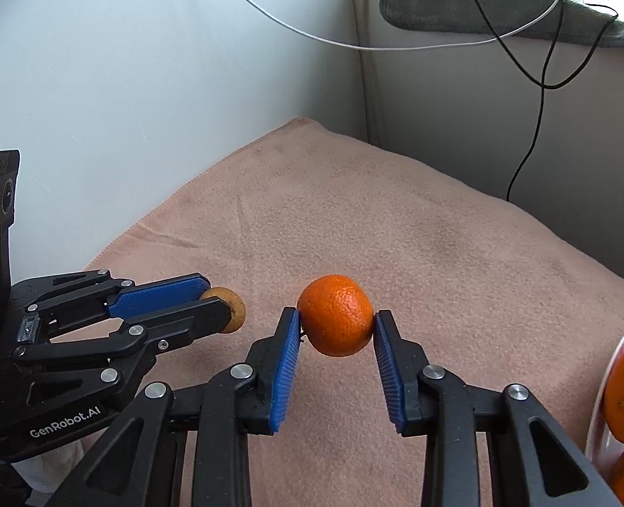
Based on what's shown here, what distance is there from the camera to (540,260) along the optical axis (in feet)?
0.531

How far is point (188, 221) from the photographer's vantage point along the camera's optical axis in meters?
0.264

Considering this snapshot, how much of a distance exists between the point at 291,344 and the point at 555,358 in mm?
161

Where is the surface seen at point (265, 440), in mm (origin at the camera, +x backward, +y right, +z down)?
(-136, -28, 105)

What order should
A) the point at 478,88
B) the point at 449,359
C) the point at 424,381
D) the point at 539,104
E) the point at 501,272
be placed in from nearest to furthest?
1. the point at 424,381
2. the point at 449,359
3. the point at 501,272
4. the point at 539,104
5. the point at 478,88

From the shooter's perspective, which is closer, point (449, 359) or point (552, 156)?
point (449, 359)

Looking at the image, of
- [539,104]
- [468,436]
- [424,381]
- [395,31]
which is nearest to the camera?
[468,436]

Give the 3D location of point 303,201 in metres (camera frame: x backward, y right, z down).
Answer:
(-0.249, -0.008, -0.045)

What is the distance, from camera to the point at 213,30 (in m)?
0.212

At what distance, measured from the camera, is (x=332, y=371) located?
157mm

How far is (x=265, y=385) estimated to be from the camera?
7.6cm

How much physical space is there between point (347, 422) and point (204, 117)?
0.983 ft

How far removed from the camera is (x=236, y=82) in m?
0.267

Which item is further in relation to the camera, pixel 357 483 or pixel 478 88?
pixel 478 88

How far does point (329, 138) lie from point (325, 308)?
0.241 meters

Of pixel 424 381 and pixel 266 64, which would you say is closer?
pixel 424 381

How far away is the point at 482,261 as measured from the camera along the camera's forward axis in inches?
6.88

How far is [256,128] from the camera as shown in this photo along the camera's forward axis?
1.047 ft

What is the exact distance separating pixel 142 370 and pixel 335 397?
103mm

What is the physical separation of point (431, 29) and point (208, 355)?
15.96 inches

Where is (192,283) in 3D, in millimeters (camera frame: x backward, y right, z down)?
(-148, -66, 17)

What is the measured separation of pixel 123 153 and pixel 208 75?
115mm

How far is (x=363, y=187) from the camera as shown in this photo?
0.804 feet
